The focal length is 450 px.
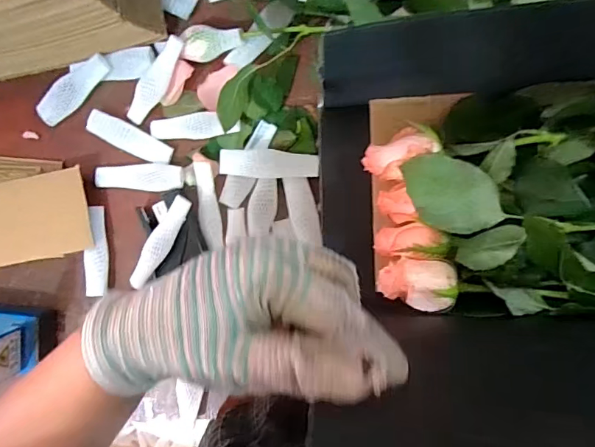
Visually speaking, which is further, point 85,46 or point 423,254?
point 85,46

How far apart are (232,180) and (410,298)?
20.8cm

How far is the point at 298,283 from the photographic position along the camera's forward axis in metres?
0.20

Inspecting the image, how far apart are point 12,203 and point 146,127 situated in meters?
0.25

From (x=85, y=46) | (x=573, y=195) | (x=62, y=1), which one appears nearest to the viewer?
(x=573, y=195)

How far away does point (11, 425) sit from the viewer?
8.69 inches

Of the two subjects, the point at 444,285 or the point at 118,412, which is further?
the point at 444,285

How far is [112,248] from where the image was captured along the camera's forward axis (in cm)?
44.6

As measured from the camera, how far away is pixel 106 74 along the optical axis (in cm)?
42.7

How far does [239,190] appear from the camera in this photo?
1.399 ft

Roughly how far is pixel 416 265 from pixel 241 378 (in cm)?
15.6

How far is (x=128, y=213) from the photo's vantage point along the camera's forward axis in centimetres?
44.6

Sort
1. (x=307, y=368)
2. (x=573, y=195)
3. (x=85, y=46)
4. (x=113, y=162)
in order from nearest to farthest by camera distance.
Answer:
(x=307, y=368), (x=573, y=195), (x=85, y=46), (x=113, y=162)

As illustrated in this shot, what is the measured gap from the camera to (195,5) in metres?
0.43

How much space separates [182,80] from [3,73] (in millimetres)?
195

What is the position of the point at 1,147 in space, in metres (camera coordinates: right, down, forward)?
(-0.307, -0.078, 0.451)

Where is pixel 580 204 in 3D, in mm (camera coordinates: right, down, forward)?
(171, -11, 289)

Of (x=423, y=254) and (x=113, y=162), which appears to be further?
(x=113, y=162)

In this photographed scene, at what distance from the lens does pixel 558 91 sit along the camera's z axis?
0.31 metres

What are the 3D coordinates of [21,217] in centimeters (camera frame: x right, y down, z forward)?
(-35.7, -0.8, 56.4)

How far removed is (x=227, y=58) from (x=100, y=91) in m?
0.13

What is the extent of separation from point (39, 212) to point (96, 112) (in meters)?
0.23

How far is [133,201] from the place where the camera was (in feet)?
1.46
